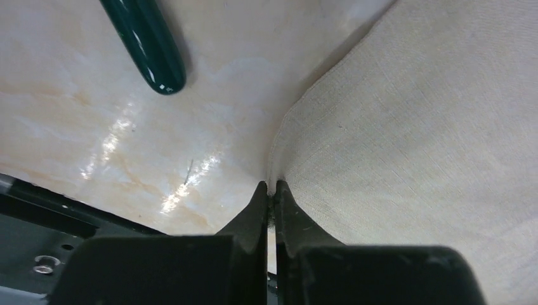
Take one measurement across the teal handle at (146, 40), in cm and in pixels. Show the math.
Real size ≈ 1.5 cm
Edges: (128, 51), (168, 29)
Size in the image = √((168 − 128)² + (51 − 29)²) = 46 px
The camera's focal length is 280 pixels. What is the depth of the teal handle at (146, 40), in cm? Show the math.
Distance from the camera = focal length × real size ÷ size in the image = 280 × 1.5 ÷ 46 = 9.1 cm
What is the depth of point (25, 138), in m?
0.125
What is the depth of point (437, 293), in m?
0.029
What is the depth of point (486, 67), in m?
0.116
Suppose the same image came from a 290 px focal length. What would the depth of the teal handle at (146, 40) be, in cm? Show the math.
Distance from the camera = focal length × real size ÷ size in the image = 290 × 1.5 ÷ 46 = 9.5 cm
